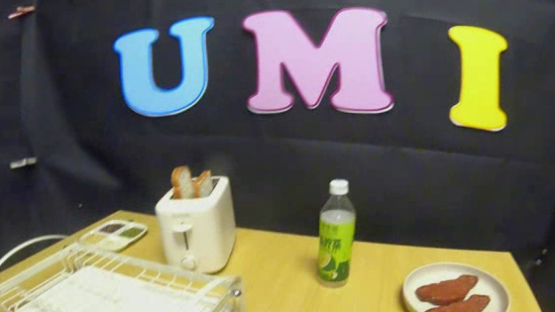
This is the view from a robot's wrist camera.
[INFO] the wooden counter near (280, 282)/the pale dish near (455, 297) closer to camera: the pale dish
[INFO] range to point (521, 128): 66.0 centimeters
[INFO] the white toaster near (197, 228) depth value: 54.6 centimeters
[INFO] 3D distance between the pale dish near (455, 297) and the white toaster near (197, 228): 47.6 centimeters
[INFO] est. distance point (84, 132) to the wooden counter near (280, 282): 81.3 centimeters
